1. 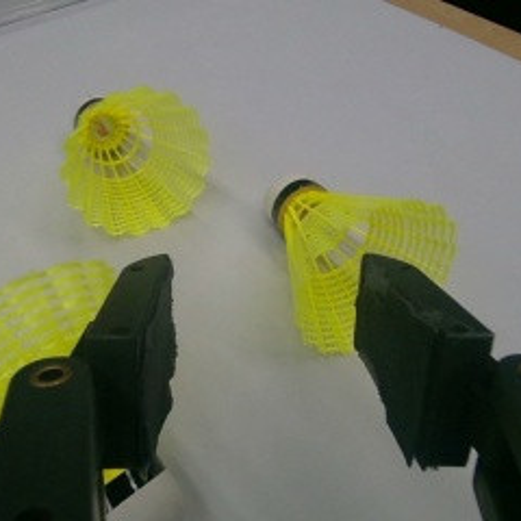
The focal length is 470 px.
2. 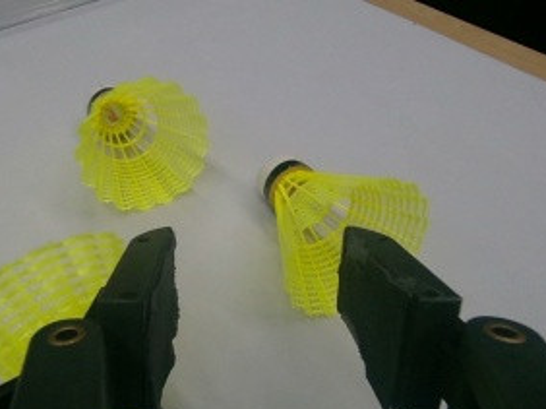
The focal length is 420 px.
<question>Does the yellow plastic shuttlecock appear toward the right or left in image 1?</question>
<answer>left</answer>
